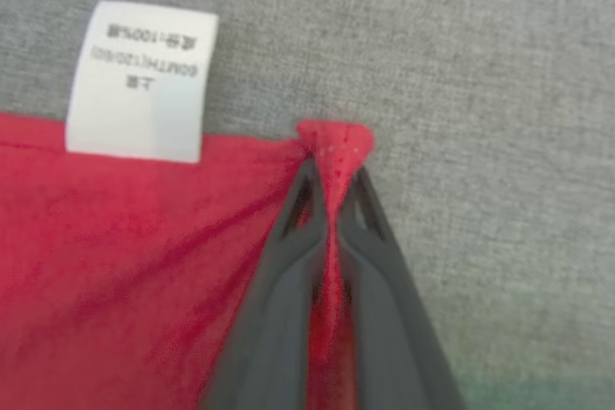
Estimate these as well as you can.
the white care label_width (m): 0.025
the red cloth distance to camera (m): 0.085
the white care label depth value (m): 0.087
